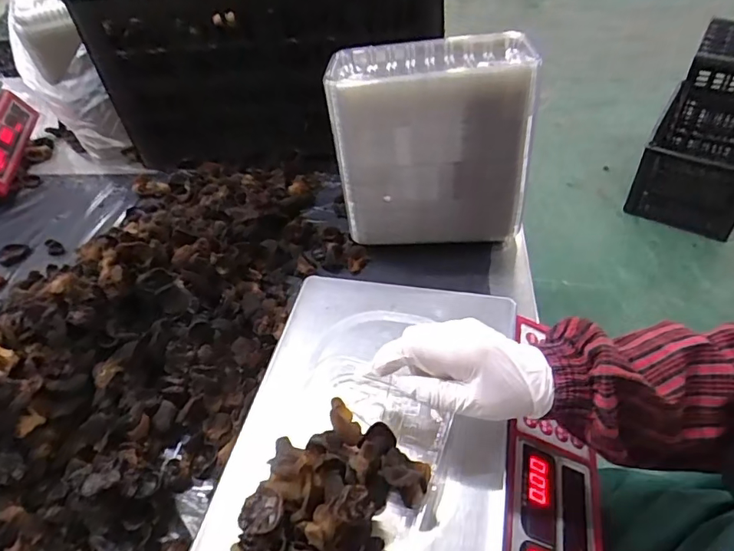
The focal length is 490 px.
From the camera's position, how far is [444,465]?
1.251ft

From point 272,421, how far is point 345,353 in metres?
0.091

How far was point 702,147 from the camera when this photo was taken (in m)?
1.847

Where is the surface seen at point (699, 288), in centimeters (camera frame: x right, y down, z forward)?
(116.8, 4.7, 168.5)

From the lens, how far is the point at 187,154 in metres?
0.952

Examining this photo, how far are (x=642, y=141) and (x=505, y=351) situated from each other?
7.902ft

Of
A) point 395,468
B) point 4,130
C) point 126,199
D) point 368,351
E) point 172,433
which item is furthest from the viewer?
point 4,130

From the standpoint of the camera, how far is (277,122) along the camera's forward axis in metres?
0.897

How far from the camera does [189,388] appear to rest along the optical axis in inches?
21.76

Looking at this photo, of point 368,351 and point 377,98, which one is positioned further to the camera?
point 377,98

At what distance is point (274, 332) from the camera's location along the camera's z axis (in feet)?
1.979

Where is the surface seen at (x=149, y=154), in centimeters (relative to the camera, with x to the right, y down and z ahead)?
(-41.0, -22.8, 94.8)

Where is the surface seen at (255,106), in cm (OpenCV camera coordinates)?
(-19.7, -29.9, 88.2)

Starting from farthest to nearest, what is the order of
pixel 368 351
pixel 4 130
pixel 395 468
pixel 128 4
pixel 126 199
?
pixel 4 130, pixel 126 199, pixel 128 4, pixel 368 351, pixel 395 468

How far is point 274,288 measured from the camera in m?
0.670

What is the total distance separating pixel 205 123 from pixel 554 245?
54.62 inches

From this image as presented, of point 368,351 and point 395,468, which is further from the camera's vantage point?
point 368,351

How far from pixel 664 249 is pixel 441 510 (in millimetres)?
1808

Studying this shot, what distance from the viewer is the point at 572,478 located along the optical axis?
0.425 metres

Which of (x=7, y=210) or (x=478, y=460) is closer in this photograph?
(x=478, y=460)

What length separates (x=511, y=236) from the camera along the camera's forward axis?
689 millimetres

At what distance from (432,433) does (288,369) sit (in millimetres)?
157

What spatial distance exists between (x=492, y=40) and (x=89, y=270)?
583 mm
